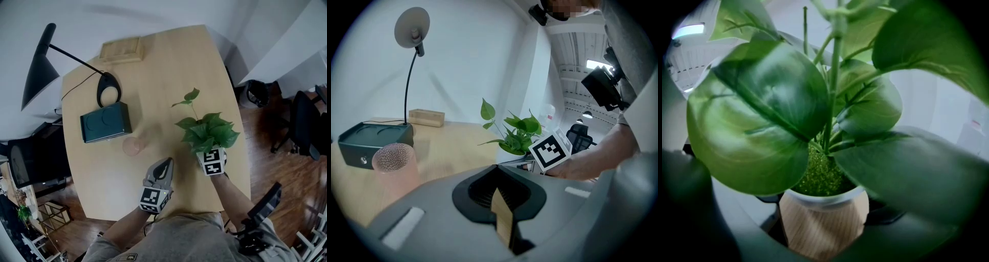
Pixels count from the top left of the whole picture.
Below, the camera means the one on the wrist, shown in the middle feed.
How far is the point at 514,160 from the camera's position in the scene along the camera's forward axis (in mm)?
193

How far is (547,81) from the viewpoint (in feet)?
4.718

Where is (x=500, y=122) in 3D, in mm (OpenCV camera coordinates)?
(66, -85, 962)

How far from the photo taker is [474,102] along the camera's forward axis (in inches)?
26.95

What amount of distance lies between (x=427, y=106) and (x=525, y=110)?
0.927m

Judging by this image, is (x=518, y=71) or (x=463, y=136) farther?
(x=518, y=71)

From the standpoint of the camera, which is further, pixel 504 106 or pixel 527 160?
pixel 504 106

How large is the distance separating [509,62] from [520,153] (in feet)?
3.274

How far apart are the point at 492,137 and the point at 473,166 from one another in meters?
0.313

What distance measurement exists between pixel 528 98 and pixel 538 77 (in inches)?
13.89

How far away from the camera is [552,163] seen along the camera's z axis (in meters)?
0.120

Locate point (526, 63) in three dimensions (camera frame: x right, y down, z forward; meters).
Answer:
(0.365, -0.754, 0.690)

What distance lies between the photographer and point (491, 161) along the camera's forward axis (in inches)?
10.93

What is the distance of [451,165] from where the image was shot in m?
0.201

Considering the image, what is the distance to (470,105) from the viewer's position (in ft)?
2.197

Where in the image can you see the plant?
(517,135)

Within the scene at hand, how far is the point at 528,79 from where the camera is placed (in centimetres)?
70.2

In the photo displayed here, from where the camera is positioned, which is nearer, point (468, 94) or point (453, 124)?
point (453, 124)
